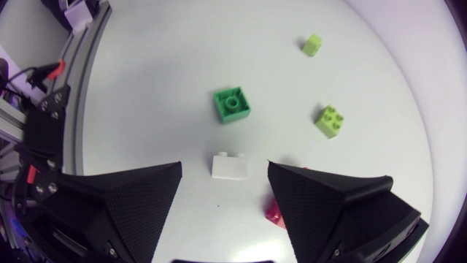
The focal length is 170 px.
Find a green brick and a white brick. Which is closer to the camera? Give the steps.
Green brick: pixel (233, 104), depth ≈ 18.3 cm
White brick: pixel (230, 164), depth ≈ 14.3 cm
Compare the depths: 14.3 < 18.3
Closer: white brick
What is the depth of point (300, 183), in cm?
7.3
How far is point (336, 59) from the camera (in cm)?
25.8
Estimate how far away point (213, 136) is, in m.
0.183
